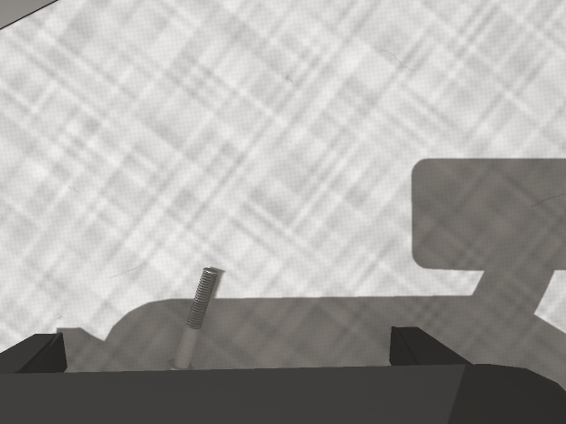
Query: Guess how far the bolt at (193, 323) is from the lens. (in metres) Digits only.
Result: 0.112
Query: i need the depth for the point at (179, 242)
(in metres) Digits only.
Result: 0.115
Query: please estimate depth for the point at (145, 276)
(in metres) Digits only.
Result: 0.116
